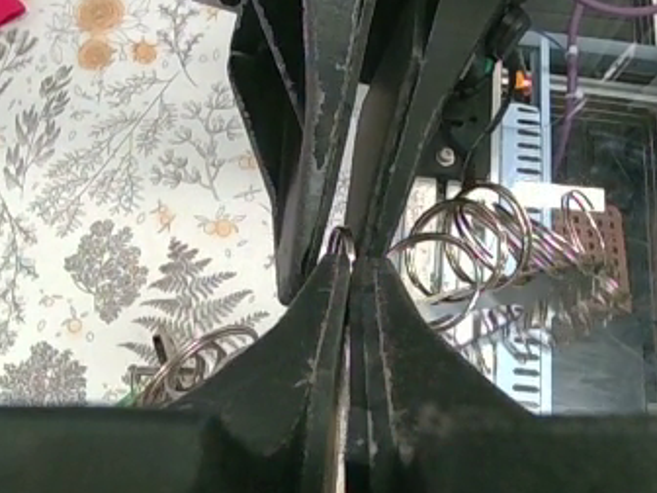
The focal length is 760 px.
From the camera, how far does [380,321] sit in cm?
10.5

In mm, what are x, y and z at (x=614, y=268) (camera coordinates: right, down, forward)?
(214, 17, 561)

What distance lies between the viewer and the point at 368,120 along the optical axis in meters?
0.16

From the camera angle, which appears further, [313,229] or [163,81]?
[163,81]

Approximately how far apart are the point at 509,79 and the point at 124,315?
353 millimetres

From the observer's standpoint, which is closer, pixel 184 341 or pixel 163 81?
pixel 184 341

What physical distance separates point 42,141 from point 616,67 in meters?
0.47

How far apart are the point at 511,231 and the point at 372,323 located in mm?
479

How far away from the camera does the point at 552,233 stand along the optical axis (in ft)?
1.86

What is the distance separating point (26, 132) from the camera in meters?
0.58

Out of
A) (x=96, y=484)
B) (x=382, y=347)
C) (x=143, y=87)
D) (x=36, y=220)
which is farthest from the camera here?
(x=143, y=87)

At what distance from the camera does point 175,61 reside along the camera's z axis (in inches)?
23.98

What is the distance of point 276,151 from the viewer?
182 millimetres

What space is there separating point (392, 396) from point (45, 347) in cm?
49.6

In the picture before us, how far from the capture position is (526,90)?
0.61 meters

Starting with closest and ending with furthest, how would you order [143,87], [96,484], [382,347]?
[96,484], [382,347], [143,87]

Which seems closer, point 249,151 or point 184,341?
point 184,341

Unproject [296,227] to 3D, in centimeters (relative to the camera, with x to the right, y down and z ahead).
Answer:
(-0.7, -0.4, 15.8)

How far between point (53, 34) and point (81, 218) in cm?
16.6

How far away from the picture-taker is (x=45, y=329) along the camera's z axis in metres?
0.54

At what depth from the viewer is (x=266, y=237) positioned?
562mm

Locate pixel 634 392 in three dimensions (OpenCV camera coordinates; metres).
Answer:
(0.214, 0.101, 0.531)

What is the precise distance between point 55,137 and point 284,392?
1.804ft
